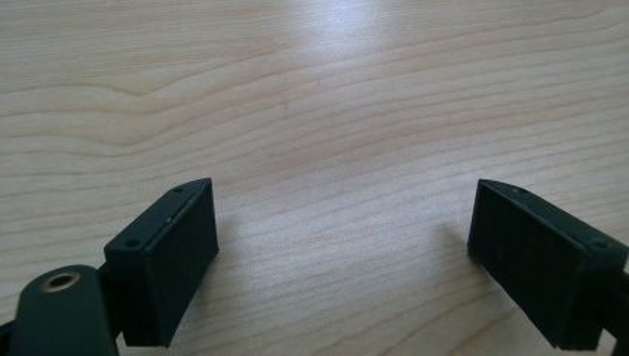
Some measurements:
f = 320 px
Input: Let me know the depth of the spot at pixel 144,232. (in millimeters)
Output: 65 mm
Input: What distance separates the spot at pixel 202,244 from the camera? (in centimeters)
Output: 8.2 cm
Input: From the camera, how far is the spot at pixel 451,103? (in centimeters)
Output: 13.1 cm
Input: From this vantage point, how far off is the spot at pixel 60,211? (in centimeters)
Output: 10.8 cm
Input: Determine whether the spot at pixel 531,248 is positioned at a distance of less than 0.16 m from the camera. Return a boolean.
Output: true
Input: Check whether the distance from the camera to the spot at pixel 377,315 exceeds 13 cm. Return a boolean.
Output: false
